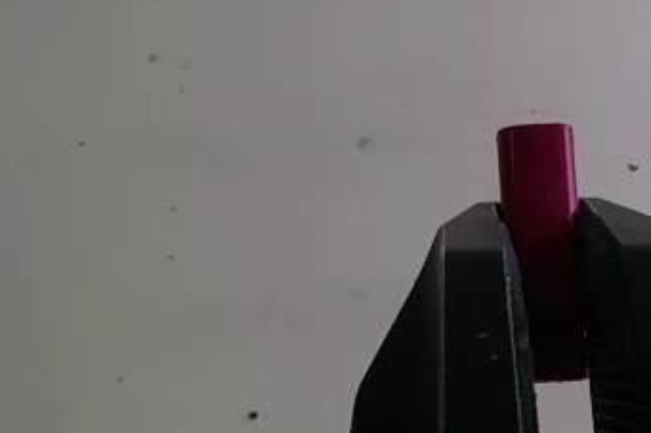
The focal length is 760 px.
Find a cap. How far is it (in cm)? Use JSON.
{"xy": [537, 172], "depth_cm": 9.7}
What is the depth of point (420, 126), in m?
0.208
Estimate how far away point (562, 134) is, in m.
0.097
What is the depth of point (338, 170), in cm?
19.5
